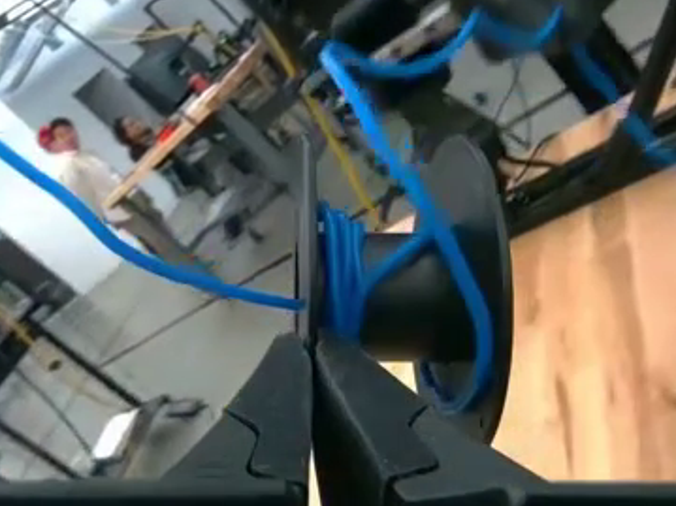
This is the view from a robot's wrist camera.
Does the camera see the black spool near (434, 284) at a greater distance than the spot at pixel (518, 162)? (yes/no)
No.

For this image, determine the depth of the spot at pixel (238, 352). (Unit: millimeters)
That's 3109 mm.

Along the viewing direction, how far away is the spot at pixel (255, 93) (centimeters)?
Maybe 319.2 cm.

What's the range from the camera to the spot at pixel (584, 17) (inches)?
I'd say 10.1 in.

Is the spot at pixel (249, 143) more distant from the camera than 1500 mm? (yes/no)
Yes.

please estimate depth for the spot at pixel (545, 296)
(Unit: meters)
That's 0.647 m.

